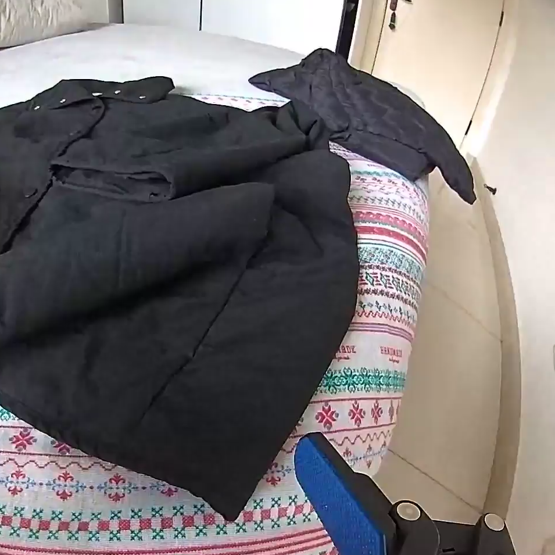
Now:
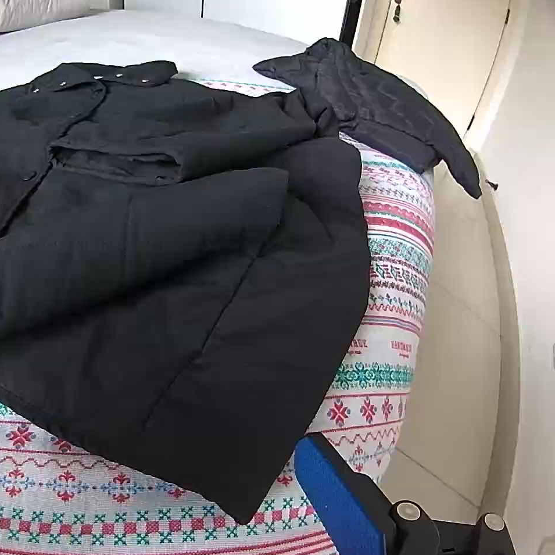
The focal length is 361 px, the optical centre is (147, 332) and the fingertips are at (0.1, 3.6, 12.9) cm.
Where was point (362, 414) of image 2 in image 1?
[350, 417]
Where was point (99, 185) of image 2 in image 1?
[96, 202]
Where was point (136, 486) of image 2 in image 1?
[130, 486]
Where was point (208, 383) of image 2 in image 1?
[198, 387]
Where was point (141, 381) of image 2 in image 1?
[135, 386]
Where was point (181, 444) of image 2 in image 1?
[171, 445]
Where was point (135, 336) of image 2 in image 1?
[129, 345]
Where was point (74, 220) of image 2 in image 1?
[72, 235]
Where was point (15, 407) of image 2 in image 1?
[17, 413]
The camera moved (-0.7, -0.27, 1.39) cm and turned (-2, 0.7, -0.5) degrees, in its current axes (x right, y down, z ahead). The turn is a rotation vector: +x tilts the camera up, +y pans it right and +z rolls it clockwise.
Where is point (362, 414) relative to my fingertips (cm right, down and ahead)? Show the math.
Match in image 1: (350, 417)
Lens distortion: too large to triangulate
Estimated depth ≈ 21.7 cm
Right of the camera ≈ 15.2 cm
Down from the camera ≈ 5.8 cm
From the fingertips = (right, down, depth) - fingertips = (15.2, 5.8, 21.7) - (0.1, 3.6, 12.9) = (15.1, 2.2, 8.8) cm
Would closing now pinch that exact spot? no
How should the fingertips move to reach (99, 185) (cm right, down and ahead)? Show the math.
Match in image 1: (96, 202)
Lens distortion: small
Corrected for the turn = (96, 202) rotated by (2, -0.7, 0.5) degrees = (92, 187)
Shift in x = 92 - 99 = -7 px, too small to triangulate
Estimated depth ≈ 29.9 cm
Right of the camera ≈ -4.2 cm
Down from the camera ≈ -13.0 cm
From the fingertips = (right, down, depth) - fingertips = (-4.2, -13.0, 29.9) - (0.1, 3.6, 12.9) = (-4.3, -16.6, 17.0) cm
Would closing now pinch that exact spot? no
